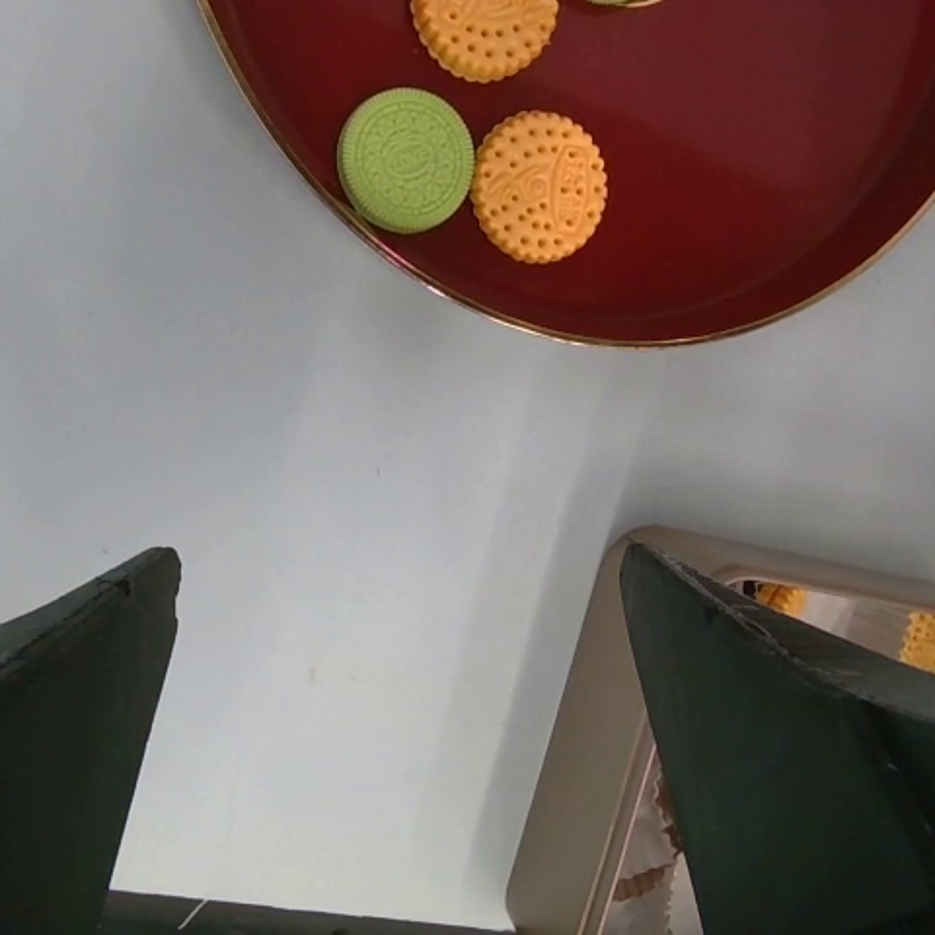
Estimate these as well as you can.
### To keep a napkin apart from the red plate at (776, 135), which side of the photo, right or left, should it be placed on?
Left

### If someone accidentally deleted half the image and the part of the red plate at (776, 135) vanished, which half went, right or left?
Right

